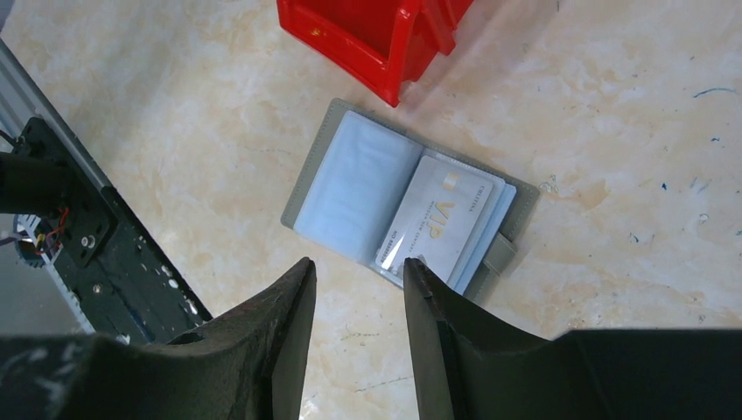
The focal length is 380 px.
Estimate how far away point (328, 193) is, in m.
0.271
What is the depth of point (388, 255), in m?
0.270
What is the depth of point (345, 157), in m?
0.267
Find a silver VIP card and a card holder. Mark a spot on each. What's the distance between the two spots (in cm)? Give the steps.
Silver VIP card: at (446, 194), depth ≈ 25.4 cm
Card holder: at (346, 229), depth ≈ 27.3 cm
Difference across the image ≈ 7.2 cm
Depth difference = 27.3 − 25.4 = 1.9 cm
Straight-line distance = √(difference across the image² + depth difference²) = √(7.2² + 1.9²) = 7.4 cm
